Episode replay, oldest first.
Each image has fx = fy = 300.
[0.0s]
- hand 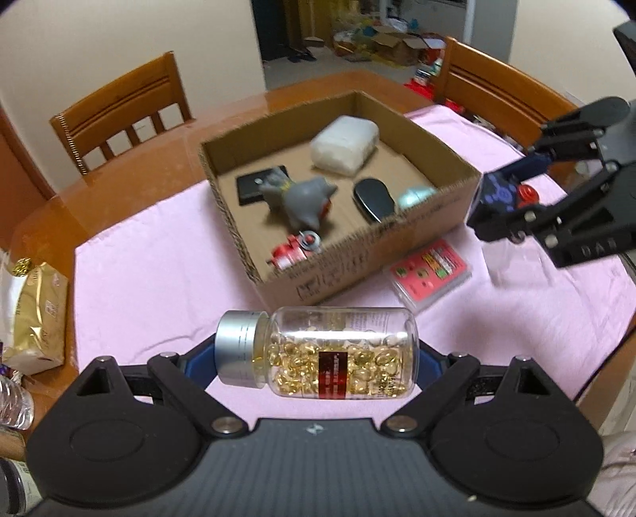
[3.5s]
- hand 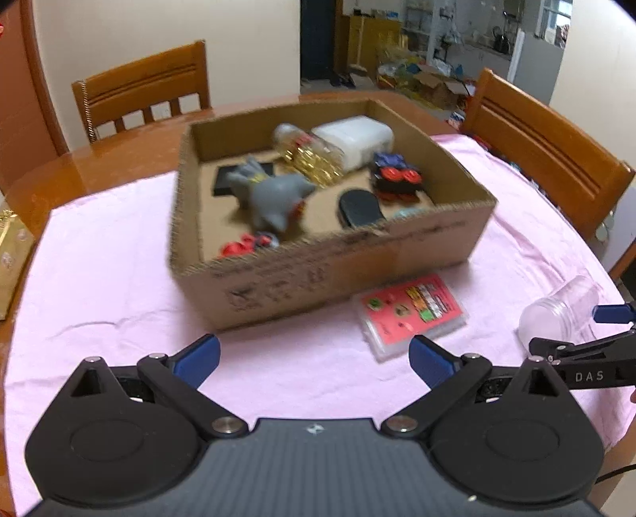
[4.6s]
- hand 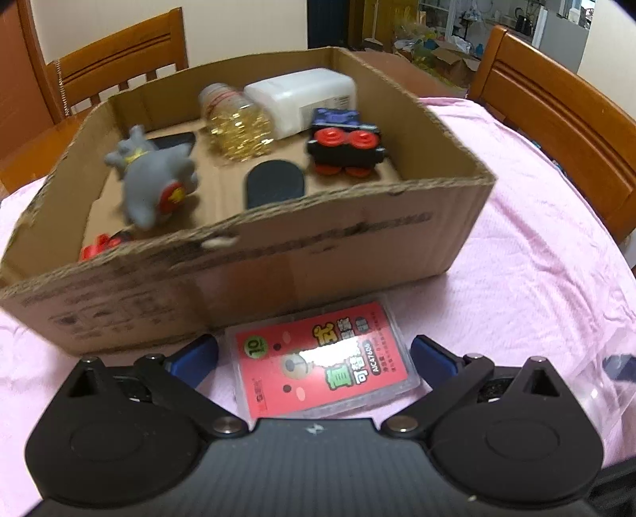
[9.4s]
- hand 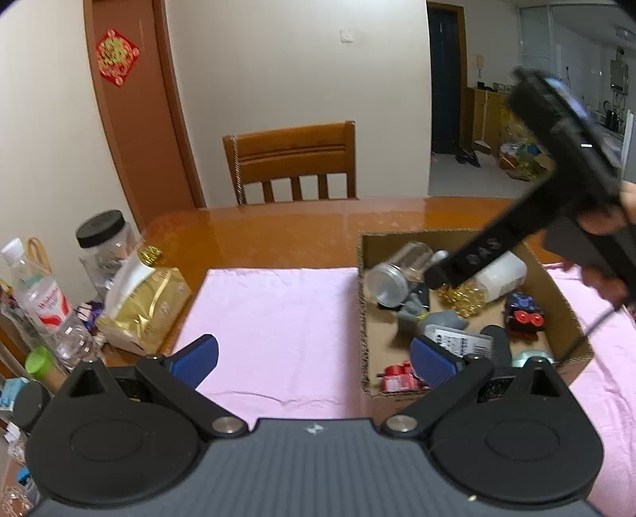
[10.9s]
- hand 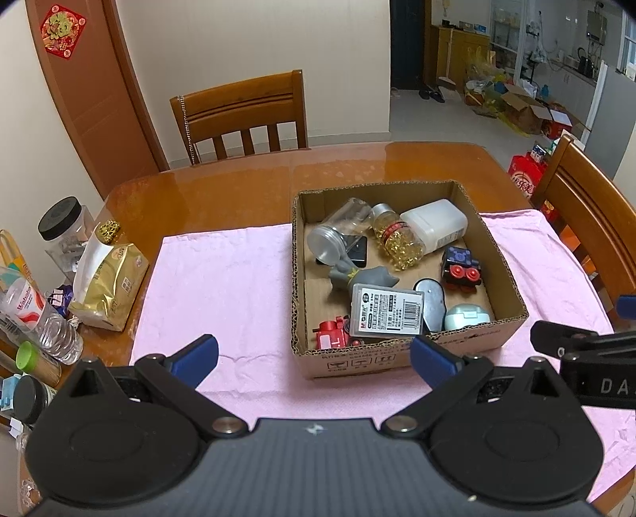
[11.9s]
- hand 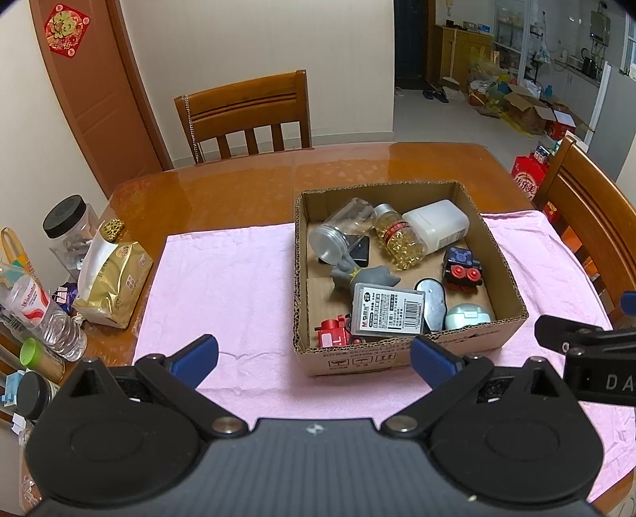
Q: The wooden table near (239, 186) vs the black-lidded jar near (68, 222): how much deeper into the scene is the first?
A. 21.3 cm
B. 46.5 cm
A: A
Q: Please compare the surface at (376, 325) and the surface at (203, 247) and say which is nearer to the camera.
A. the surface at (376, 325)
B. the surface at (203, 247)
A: A
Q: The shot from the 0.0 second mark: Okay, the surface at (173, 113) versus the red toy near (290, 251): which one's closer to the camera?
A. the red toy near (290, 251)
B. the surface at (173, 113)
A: A
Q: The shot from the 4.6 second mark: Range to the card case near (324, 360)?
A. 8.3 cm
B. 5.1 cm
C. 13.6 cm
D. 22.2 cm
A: C
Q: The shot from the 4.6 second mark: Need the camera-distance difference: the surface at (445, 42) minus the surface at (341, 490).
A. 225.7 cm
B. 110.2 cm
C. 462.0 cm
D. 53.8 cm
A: A
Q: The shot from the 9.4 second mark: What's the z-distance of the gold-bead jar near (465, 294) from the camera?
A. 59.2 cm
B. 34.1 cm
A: B
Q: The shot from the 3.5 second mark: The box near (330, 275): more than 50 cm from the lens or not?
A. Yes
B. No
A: B
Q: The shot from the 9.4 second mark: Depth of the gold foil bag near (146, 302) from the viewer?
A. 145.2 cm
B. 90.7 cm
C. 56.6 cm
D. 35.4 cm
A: D
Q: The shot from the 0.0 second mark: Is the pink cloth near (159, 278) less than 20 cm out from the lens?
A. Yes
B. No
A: B
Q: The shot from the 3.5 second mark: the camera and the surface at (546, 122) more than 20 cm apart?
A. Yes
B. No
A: A
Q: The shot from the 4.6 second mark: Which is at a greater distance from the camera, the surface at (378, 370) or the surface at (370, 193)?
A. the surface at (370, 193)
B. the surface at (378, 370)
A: B
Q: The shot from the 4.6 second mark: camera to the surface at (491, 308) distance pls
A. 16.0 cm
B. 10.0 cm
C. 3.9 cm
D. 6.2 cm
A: A
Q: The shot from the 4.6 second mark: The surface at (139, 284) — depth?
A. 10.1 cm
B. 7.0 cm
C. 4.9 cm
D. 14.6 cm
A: A
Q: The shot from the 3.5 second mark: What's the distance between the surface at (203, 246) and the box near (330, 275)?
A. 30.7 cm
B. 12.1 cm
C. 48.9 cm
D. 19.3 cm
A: B
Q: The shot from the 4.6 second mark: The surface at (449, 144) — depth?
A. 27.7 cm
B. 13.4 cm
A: B
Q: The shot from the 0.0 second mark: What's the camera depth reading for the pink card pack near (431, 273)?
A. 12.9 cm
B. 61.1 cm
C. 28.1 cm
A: C
